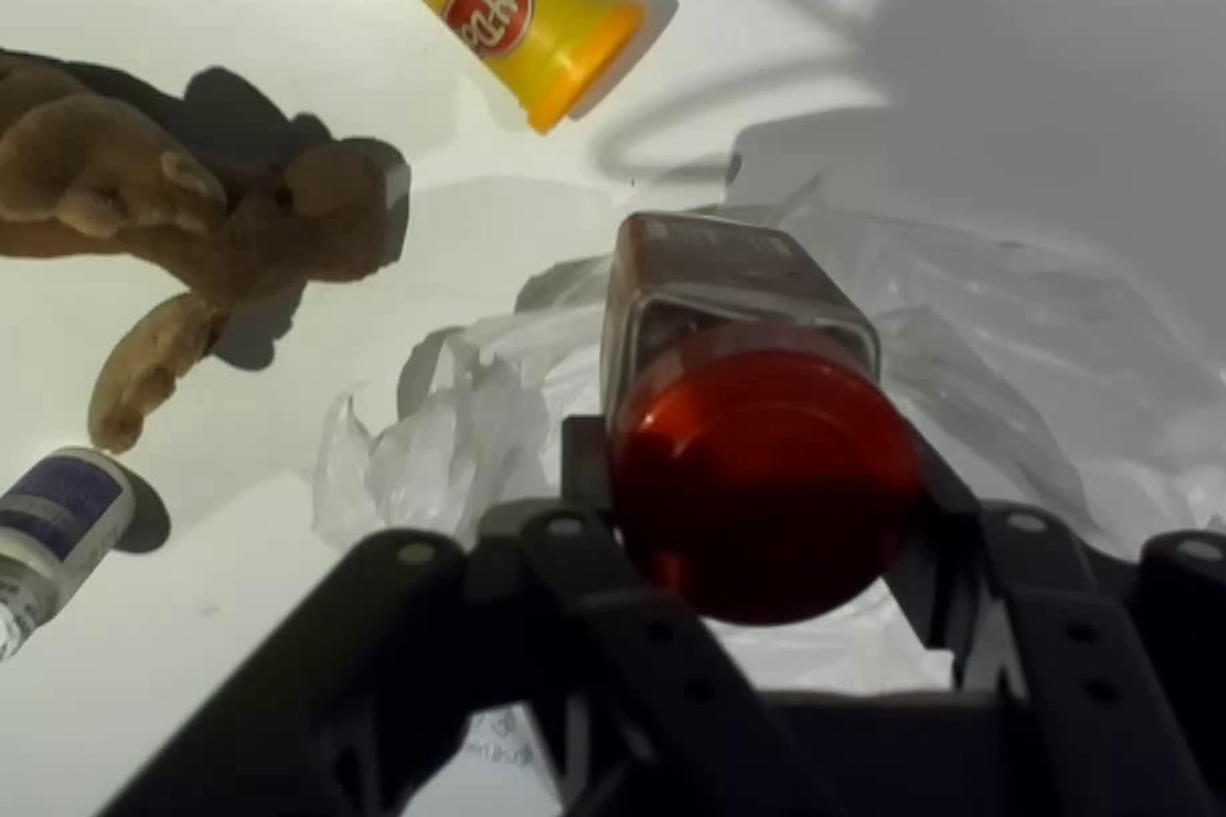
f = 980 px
> Quick check: width of the red-lidded jar?
4.0 centimetres
> Could you estimate how far the red-lidded jar is from the camera?
13.5 centimetres
